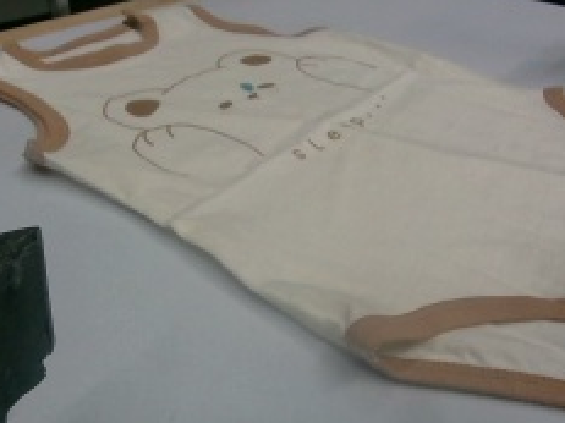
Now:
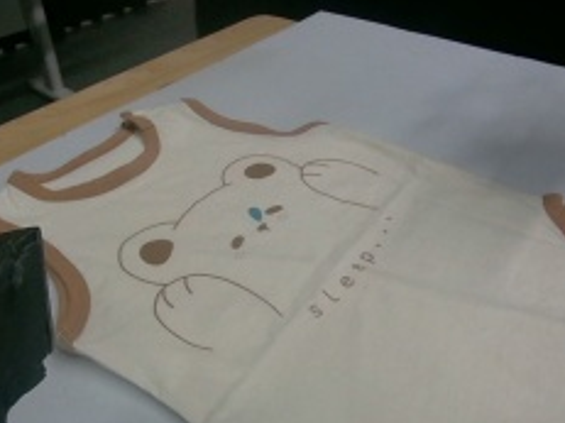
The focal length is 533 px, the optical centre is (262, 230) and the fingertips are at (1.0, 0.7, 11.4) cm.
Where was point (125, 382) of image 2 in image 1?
[94, 193]
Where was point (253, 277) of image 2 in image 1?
[237, 128]
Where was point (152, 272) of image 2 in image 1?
[135, 121]
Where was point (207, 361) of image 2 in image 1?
[181, 181]
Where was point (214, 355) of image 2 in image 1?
[188, 178]
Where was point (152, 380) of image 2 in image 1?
[122, 187]
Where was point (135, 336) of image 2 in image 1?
[110, 160]
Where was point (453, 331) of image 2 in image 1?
[441, 175]
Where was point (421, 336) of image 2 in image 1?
[407, 177]
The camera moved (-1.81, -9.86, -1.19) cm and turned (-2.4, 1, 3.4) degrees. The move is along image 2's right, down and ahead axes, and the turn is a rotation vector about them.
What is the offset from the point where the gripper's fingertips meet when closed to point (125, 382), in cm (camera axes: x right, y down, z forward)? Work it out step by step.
Same point in image 1: (94, 193)
Lens distortion: small
Corrected for the turn = (94, 193) rotated by (2.4, -1, -3.4) degrees = (81, 181)
Disparity in y = 181 - 382 = -201 px
Pixels from centre = 181 - 230 = -49 px
Depth = (focal length · move down - pixels from centre · move ahead) / disparity = (533 · (-9.86) - (-49) · (-1.19)) / (-201) = (-5255.38 - 58.31) / (-201) = -5313.69 / (-201) = 26.4 cm
Right of the camera = (x - centre x) · depth / focal length = (125 - 262) · 26.4 / 533 = -6.8 cm
Down from the camera = (y - centre y) · depth / focal length = (382 - 230) · 26.4 / 533 = 7.5 cm
Offset = (right, down, depth) - fingertips = (-6.8, 7.5, 26.4) - (1.0, 0.7, 11.4) = (-7.8, 6.8, 15.0) cm
Between the fingers? no
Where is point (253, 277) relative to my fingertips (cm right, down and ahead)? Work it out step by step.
Same point in image 1: (237, 128)
Lens distortion: small
Corrected for the turn = (237, 128) rotated by (2.4, -1, -3.4) degrees = (221, 107)
Disparity in y = 107 - 277 = -170 px
Pixels from centre = 107 - 230 = -123 px
Depth = (focal length · move down - pixels from centre · move ahead) / disparity = (533 · (-9.86) - (-123) · (-1.19)) / (-170) = (-5255.38 - 146.37) / (-170) = -5401.75 / (-170) = 31.8 cm
Right of the camera = (x - centre x) · depth / focal length = (253 - 262) · 31.8 / 533 = -0.5 cm
Down from the camera = (y - centre y) · depth / focal length = (277 - 230) · 31.8 / 533 = 2.8 cm
Offset = (right, down, depth) - fingertips = (-0.5, 2.8, 31.8) - (1.0, 0.7, 11.4) = (-1.5, 2.1, 20.4) cm
Between the fingers? no
